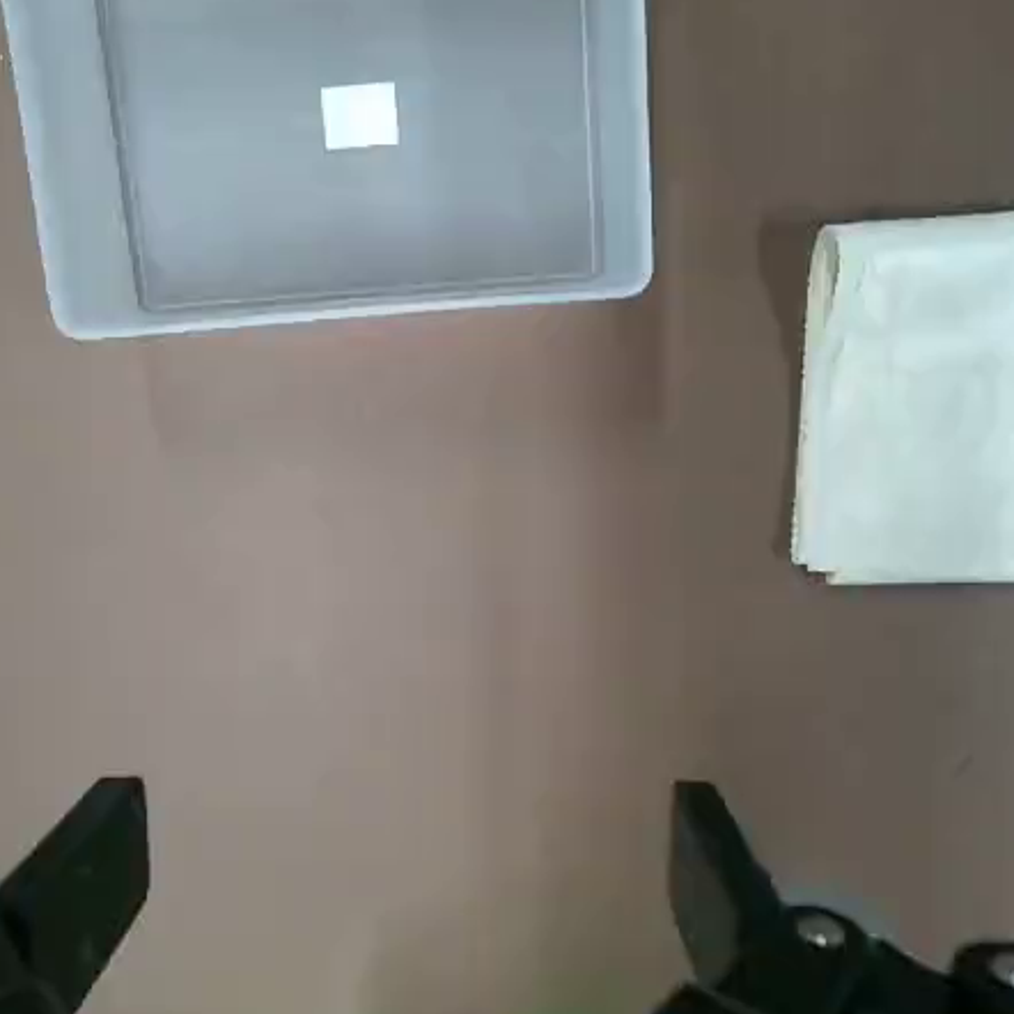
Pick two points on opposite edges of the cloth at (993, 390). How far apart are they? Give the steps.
Actual size ~ 23.4 cm
Edge pixels: (993, 216), (993, 581)
Apparent size = 581 - 216 = 365 px
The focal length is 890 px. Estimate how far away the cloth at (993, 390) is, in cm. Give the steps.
Distance from the camera = focal length * actual size / apparent size = 890 * 23.4 / 365 = 57.1 cm
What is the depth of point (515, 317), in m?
0.574
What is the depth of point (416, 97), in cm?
55.2
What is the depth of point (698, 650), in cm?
61.4
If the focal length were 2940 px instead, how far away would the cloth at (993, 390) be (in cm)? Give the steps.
Distance from the camera = focal length * actual size / apparent size = 2940 * 23.4 / 365 = 188.5 cm
